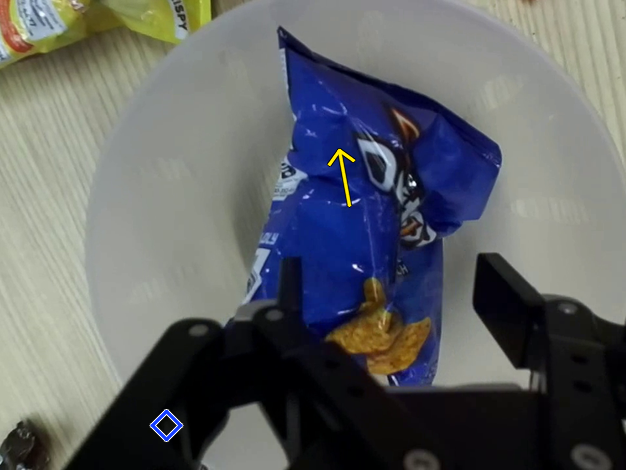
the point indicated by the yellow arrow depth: 16 centimeters.
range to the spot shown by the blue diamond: 9 centimeters.
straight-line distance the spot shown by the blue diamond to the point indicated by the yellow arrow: 11 centimeters.
